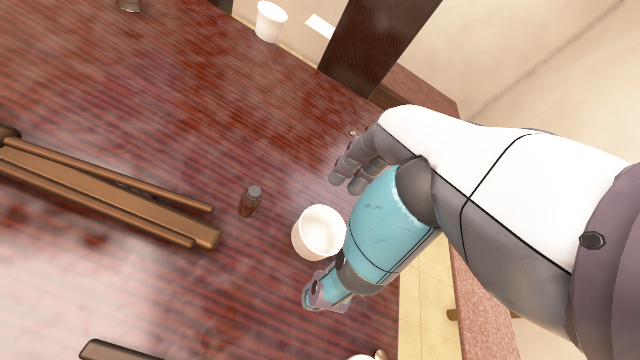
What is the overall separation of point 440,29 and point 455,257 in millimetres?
2095

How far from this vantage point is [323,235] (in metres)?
0.524

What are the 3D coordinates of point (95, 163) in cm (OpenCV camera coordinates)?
(-39.8, -2.9, 40.3)

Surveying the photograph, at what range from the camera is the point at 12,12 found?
478mm

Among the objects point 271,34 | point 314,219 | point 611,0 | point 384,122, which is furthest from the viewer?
point 611,0

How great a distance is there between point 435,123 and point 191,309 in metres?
0.428

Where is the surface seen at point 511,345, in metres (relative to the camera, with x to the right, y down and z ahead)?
(0.536, 0.463, 0.637)

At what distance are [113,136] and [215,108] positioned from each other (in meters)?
0.216

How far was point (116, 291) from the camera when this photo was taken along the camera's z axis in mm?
332

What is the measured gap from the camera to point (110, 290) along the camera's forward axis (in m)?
0.330

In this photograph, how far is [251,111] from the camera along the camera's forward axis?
628 millimetres

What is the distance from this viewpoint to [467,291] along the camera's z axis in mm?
669

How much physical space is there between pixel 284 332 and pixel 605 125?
2093 millimetres

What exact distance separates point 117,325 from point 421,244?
428 millimetres

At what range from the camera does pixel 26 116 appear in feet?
1.294

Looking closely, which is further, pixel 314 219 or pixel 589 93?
pixel 589 93

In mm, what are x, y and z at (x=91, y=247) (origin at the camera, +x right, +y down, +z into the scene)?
(-346, 102, 345)

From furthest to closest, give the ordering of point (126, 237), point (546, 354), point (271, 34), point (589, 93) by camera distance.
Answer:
point (589, 93)
point (546, 354)
point (271, 34)
point (126, 237)

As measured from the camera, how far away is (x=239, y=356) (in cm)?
35.4

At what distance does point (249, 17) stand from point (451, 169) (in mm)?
2850

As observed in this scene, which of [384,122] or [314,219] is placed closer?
[384,122]

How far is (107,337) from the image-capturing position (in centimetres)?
30.6

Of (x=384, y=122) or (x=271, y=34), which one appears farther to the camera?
(x=271, y=34)
